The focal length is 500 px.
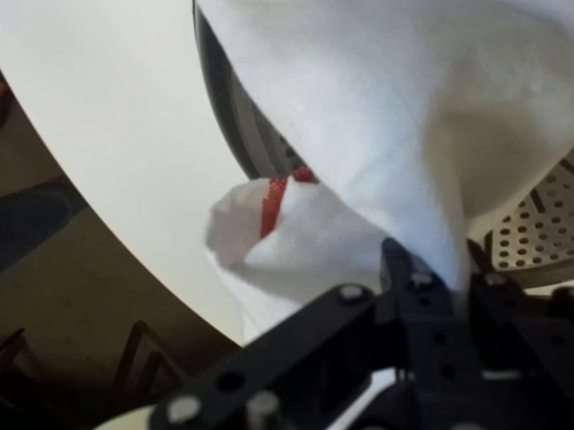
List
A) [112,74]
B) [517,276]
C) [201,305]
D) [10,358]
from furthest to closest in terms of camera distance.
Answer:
[10,358] → [201,305] → [112,74] → [517,276]

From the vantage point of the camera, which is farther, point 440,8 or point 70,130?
point 70,130

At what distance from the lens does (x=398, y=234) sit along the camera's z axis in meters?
0.138

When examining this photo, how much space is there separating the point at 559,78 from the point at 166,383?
1.603m

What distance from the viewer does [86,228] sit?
1.478 meters

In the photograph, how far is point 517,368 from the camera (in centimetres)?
10.0

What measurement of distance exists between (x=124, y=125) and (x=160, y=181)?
0.149ft

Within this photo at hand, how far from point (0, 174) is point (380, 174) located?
1.553m

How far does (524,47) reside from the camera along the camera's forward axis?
0.128m

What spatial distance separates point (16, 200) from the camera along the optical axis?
1059 mm

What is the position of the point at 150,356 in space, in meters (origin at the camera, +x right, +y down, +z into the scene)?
(-0.418, 0.439, 1.599)

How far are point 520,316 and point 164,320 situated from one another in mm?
1627

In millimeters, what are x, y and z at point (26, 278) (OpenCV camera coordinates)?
(-818, 199, 1661)

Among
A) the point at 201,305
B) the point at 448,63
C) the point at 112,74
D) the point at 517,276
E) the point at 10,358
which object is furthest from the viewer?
the point at 10,358

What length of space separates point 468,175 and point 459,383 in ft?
0.246

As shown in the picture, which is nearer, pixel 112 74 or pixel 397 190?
pixel 397 190

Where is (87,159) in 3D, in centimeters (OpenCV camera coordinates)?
(-13.9, -4.0, 36.3)

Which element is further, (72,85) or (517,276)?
(72,85)

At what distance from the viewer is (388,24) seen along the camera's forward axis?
0.130 m

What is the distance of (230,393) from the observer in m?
0.092

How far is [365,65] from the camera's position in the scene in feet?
0.431

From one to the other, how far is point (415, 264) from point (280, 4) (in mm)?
82

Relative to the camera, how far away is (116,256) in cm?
152.2
